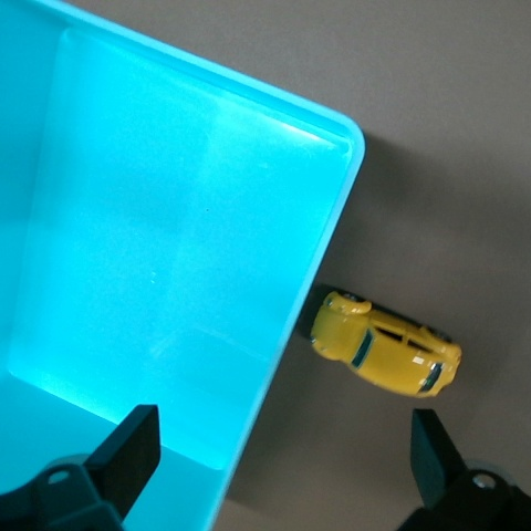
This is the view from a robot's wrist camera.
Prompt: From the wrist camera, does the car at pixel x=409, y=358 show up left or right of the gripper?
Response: Confirmed: right.

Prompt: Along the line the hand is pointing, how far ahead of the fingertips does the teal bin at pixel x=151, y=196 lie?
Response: 16.2cm in the pointing direction.

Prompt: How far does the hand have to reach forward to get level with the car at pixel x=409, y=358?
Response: It's 12.0cm.

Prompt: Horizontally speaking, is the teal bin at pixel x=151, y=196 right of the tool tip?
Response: Nope

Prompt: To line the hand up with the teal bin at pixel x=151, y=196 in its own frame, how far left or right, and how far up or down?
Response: You'd move 11.0cm to the left and 10.3cm up.

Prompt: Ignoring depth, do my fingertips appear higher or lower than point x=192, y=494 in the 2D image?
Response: The fingertips are higher in the 2D image.

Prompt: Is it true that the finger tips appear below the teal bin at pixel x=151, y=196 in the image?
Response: Yep.

